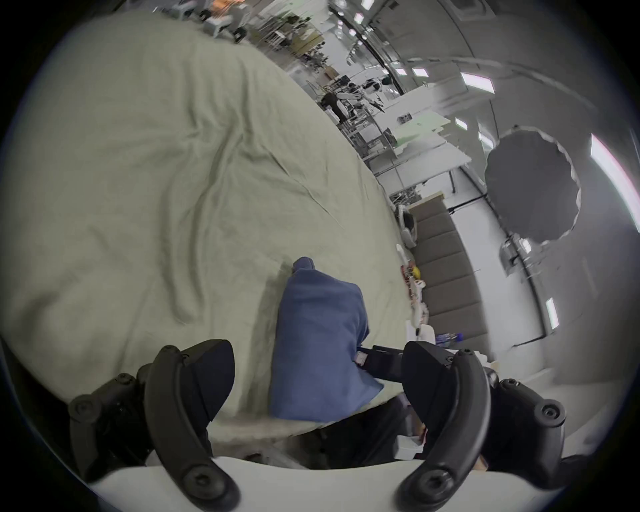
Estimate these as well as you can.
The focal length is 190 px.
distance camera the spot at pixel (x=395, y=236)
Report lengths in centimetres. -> 90.7cm.
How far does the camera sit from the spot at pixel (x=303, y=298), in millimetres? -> 189mm.
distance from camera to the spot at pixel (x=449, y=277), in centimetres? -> 88.3cm.
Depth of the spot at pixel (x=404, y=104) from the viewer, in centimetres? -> 398.6cm.
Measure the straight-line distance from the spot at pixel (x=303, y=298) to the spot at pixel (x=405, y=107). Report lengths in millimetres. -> 6405mm.
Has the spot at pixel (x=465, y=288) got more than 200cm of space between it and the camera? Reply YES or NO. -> NO.
